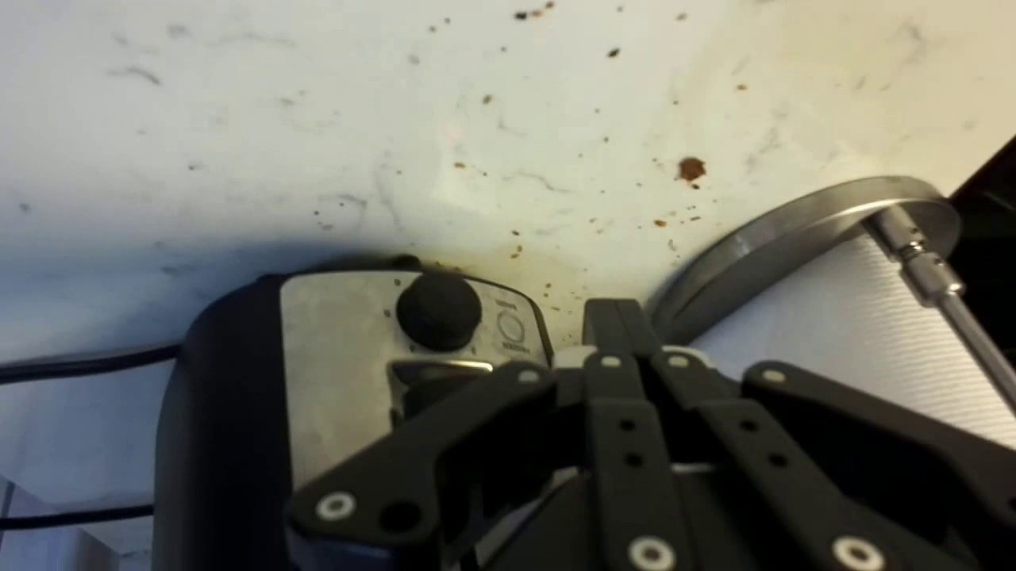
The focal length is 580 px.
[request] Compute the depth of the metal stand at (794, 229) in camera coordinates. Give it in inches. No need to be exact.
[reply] Looks like 11 in.
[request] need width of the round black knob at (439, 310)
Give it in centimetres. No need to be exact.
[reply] Just about 3 cm.
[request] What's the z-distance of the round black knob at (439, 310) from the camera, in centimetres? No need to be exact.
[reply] Roughly 20 cm.
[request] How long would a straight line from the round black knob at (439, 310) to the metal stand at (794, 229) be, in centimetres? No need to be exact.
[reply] About 17 cm apart.
